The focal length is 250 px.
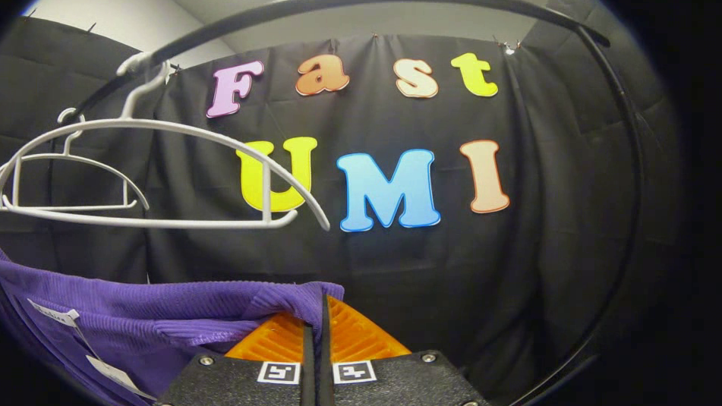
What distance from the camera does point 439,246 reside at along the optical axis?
783mm

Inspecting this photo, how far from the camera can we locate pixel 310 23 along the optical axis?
1818 millimetres

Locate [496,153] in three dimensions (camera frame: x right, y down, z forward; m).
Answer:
(0.509, -0.190, 0.789)

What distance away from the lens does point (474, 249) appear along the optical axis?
0.77m

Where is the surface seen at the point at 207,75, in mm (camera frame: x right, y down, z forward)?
(-713, -698, 849)

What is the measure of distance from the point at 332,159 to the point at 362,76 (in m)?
0.42

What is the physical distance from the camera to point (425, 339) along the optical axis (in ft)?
2.52

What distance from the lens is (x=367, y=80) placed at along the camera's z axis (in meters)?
0.86

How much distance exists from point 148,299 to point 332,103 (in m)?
0.91

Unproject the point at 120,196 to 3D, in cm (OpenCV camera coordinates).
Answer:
(-95.2, -0.5, 62.1)

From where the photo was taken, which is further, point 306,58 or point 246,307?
point 306,58

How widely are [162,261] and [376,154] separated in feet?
3.24

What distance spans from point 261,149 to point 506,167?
0.92 metres

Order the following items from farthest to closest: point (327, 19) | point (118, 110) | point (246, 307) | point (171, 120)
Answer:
point (327, 19) > point (171, 120) > point (118, 110) > point (246, 307)

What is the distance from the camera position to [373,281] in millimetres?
775

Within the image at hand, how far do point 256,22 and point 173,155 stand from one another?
98.8 cm

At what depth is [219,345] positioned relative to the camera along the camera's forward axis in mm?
98

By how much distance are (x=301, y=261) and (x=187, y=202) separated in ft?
1.75

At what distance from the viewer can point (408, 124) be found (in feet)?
2.73

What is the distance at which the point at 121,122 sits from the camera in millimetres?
113

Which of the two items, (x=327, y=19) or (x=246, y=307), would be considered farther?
(x=327, y=19)

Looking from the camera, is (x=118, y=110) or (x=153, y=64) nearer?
(x=153, y=64)

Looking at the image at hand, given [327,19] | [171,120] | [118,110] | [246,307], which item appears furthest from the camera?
[327,19]
